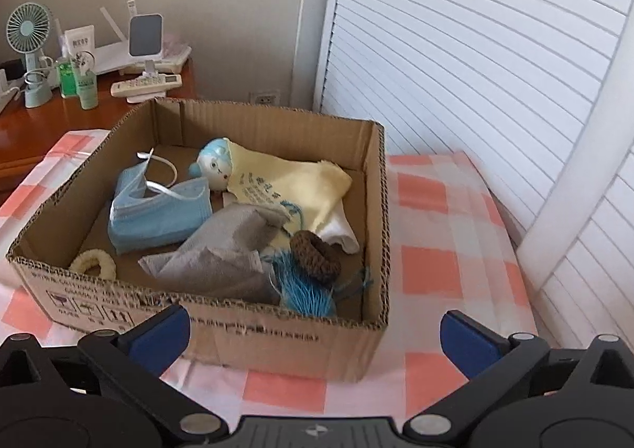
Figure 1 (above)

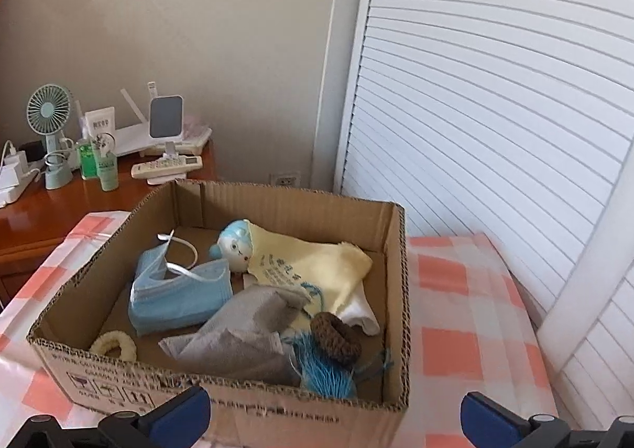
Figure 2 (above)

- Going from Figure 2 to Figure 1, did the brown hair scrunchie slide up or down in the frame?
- Up.
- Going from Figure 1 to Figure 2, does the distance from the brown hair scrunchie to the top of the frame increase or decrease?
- Increase.
